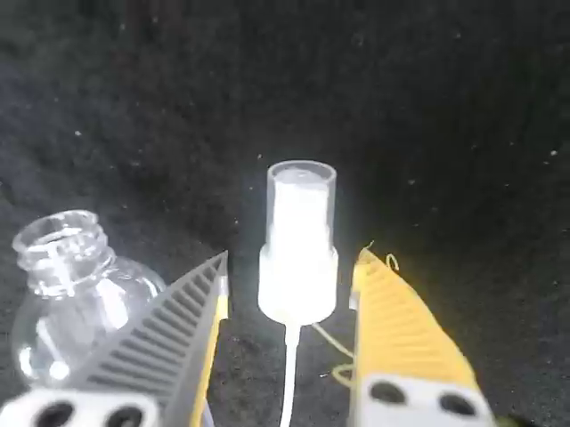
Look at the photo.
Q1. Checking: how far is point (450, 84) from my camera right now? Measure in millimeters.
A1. Somewhere near 110 mm.

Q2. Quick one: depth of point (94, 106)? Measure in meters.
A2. I'd say 0.114 m.

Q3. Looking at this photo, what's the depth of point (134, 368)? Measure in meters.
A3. Around 0.084 m.

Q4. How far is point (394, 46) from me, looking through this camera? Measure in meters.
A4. The camera is 0.106 m from point (394, 46).

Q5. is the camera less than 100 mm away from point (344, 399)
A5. no

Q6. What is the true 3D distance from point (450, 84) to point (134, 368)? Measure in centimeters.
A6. About 10.5 cm apart.

